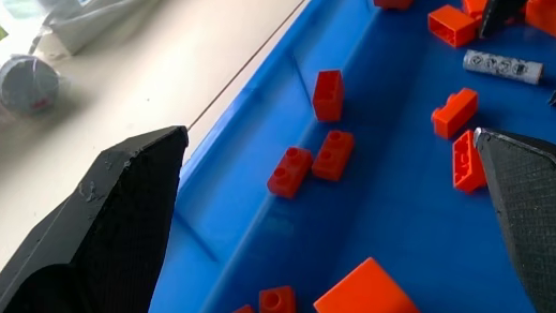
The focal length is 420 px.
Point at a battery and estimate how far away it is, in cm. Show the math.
Location: (504, 66)
Edges: (464, 60), (541, 74)
Size in pixels = sqrt((541 - 464)**2 + (74 - 60)**2) = 78 px
Physical size ~ 4.4 cm
Distance from the camera = focal length * physical size / size in pixels = 420 * 4.4 / 78 = 23.7 cm
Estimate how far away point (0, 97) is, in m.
0.354
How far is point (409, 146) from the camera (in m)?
0.240
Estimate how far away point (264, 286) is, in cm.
20.0
